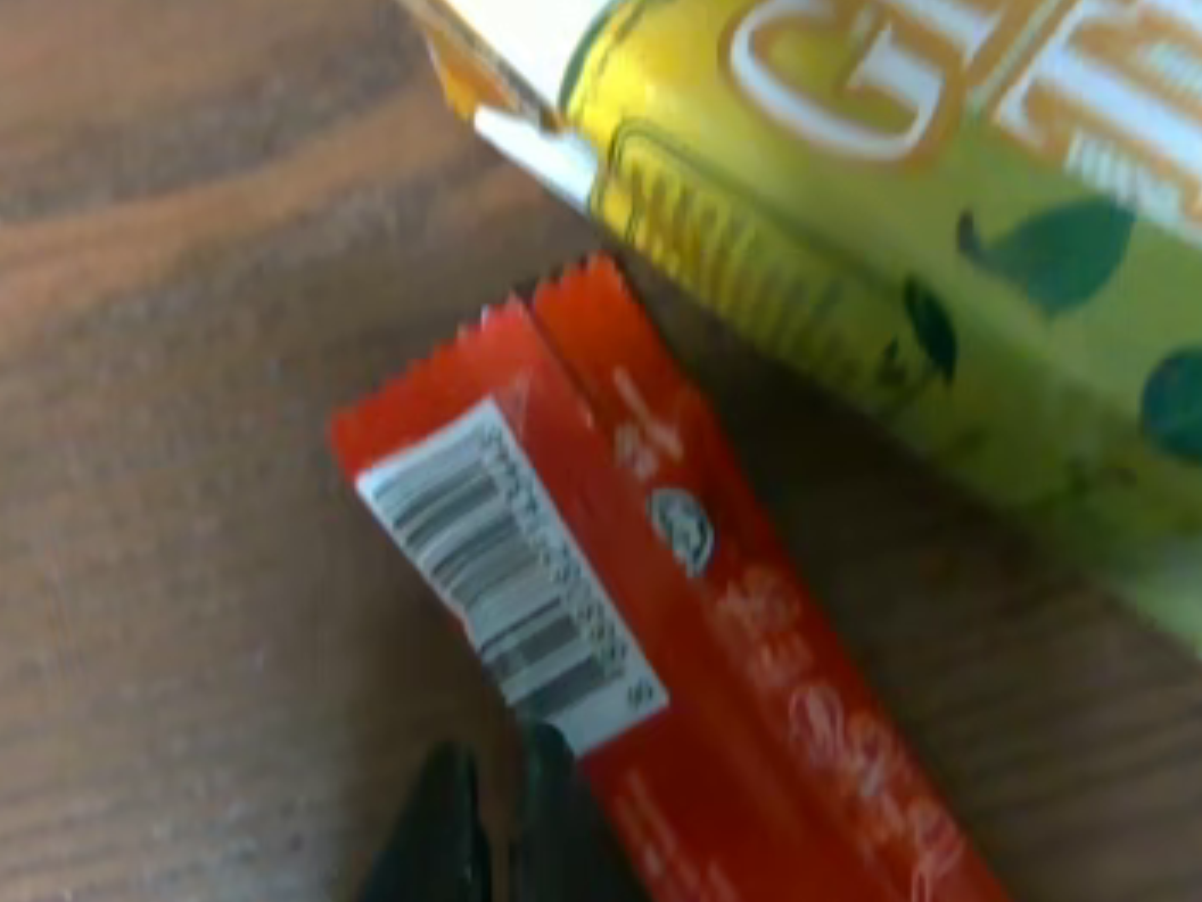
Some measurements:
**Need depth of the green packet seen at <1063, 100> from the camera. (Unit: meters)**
0.075

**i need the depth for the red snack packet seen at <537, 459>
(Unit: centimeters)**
10.5

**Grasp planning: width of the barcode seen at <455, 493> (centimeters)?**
1.3

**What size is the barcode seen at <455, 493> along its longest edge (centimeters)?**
3.2

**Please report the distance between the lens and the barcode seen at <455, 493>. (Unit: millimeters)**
106

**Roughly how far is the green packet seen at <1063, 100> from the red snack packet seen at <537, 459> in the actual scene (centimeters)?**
5.2

